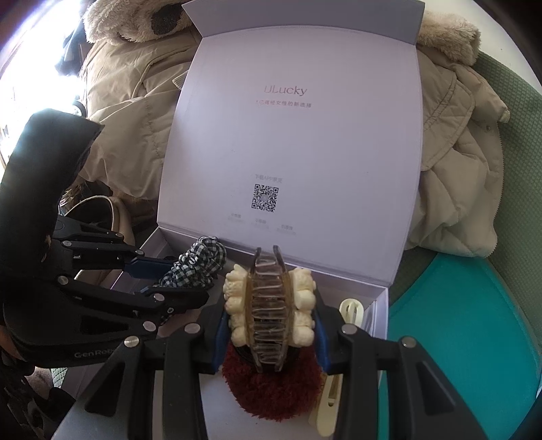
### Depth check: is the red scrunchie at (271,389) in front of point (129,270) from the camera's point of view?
yes

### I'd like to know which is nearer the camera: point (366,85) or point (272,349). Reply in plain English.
Should be point (272,349).

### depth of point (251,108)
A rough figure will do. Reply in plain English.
About 0.15 m.

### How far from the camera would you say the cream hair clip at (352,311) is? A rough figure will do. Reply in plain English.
Roughly 0.15 m from the viewpoint.

